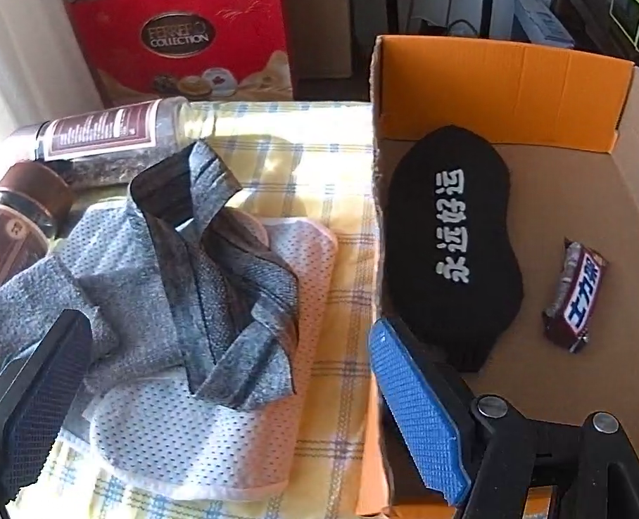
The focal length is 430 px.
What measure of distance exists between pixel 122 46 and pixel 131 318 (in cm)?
52.0

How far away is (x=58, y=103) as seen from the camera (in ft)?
1.52

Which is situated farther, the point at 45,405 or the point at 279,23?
the point at 279,23

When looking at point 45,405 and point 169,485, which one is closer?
point 45,405

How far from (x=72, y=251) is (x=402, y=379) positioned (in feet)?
0.83

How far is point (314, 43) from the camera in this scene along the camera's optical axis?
65.9cm

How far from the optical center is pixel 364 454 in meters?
0.20

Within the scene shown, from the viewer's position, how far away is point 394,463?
0.14 m

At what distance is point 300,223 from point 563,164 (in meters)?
0.24

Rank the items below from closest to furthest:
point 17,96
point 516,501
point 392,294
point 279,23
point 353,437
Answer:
point 516,501 < point 353,437 < point 392,294 < point 17,96 < point 279,23

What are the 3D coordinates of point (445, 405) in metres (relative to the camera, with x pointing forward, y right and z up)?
(0.084, 0.027, -0.030)

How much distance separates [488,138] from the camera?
34.4 cm

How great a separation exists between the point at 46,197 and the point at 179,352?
167mm

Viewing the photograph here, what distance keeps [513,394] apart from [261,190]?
0.23 metres

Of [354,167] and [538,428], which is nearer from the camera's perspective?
[538,428]

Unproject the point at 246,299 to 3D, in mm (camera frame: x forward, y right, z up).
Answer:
(242, -41, -23)

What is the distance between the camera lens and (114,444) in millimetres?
196

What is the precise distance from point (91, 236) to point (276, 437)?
18.9 cm

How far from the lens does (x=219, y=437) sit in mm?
201

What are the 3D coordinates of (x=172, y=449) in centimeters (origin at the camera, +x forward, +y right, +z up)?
(20.2, -7.1, -10.2)

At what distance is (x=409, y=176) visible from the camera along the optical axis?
31.5 cm

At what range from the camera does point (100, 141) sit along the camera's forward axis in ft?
0.94

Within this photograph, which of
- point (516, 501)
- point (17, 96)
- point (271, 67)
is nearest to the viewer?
point (516, 501)
